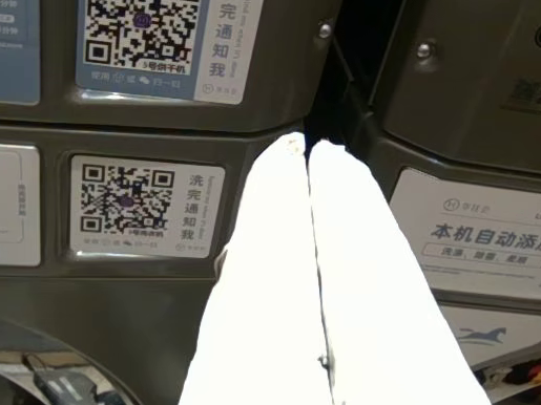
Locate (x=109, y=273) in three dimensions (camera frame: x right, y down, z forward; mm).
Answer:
(-119, 52, 502)

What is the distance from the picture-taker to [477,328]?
586 millimetres

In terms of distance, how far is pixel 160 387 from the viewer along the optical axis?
61.0cm

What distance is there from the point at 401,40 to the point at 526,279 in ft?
0.748

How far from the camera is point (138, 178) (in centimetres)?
45.0

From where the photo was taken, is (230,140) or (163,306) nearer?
(230,140)

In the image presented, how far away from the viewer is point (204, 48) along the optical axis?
15.55 inches

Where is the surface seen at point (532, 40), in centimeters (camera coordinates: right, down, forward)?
(15.3, -9.5, 41.2)

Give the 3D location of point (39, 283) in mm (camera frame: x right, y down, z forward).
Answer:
(-168, 59, 493)

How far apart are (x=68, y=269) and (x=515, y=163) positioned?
319 mm

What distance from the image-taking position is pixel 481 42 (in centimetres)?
41.7

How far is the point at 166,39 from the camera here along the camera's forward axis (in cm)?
38.8

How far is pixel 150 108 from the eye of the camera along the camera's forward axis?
0.413 meters

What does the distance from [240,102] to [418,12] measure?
0.123 metres

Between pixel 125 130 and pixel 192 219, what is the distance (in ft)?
0.290

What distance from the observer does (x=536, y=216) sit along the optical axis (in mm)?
506

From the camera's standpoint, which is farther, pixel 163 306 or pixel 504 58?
pixel 163 306

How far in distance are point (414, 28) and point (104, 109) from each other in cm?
19.7

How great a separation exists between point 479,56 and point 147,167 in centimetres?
21.7

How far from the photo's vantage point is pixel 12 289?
0.493 meters
